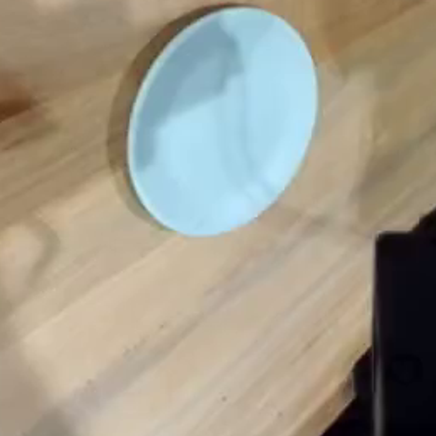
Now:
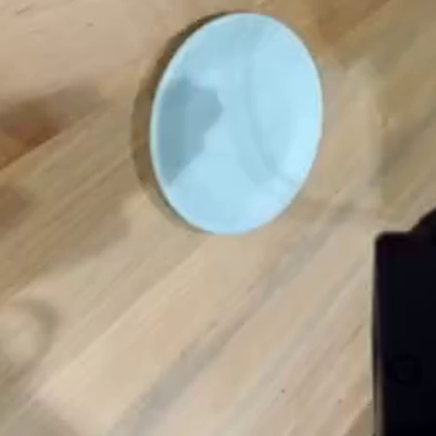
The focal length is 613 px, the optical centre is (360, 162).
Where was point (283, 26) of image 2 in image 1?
[289, 26]
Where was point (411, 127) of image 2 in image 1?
[401, 145]
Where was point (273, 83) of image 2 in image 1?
[269, 84]
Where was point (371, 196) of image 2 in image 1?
[348, 211]
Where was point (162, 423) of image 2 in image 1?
[93, 421]
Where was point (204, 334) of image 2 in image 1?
[153, 334]
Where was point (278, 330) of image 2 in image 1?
[230, 337]
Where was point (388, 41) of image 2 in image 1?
[393, 56]
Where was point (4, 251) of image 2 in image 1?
out of view
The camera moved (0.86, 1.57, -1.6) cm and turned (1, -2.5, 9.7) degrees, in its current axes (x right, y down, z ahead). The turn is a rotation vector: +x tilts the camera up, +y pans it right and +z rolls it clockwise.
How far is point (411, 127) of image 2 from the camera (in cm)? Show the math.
Same point in image 1: (401, 145)
Lens distortion: small
Without the rotation = (401, 145) rotated by (-1, 2.5, -9.7) degrees = (425, 147)
Disparity in y = 147 − 127 = 20 px
Pixels from centre = 147 − 162 = -15 px
Depth = (focal length × move down − pixels from centre × move ahead) ÷ disparity = (613 × 1.57 − (-15) × (-1.6)) ÷ 20 = (962.41 − 24) ÷ 20 = 938.41 ÷ 20 = 46.9 cm
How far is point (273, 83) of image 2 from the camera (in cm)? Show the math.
Same point in image 1: (269, 84)
Lens distortion: small
Without the rotation = (269, 84) rotated by (-1, 2.5, -9.7) degrees = (285, 109)
Disparity in y = 109 − 83 = 26 px
Pixels from centre = 109 − 162 = -53 px
Depth = (focal length × move down − pixels from centre × move ahead) ÷ disparity = (613 × 1.57 − (-53) × (-1.6)) ÷ 26 = (962.41 − 84.8) ÷ 26 = 877.61 ÷ 26 = 33.8 cm
